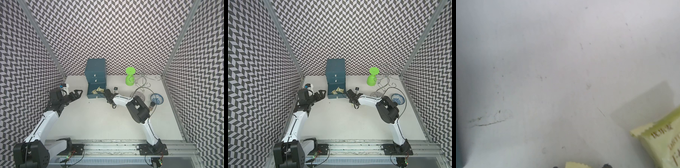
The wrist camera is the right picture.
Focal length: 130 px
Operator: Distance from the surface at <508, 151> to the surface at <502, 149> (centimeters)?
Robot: Straight-line distance, the surface at <502, 149> to the surface at <508, 151>: 0.5 centimeters.
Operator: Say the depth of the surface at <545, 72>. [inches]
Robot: The range from the camera to the surface at <545, 72> is 4.4 inches.
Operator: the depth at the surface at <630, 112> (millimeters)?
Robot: The distance between the lens and the surface at <630, 112> is 98 millimeters.
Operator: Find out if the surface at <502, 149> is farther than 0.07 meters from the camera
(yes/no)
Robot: Yes.
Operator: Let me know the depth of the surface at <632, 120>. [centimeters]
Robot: The surface at <632, 120> sits 9.6 centimeters from the camera.
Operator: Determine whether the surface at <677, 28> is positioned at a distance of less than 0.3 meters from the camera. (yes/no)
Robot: Yes.
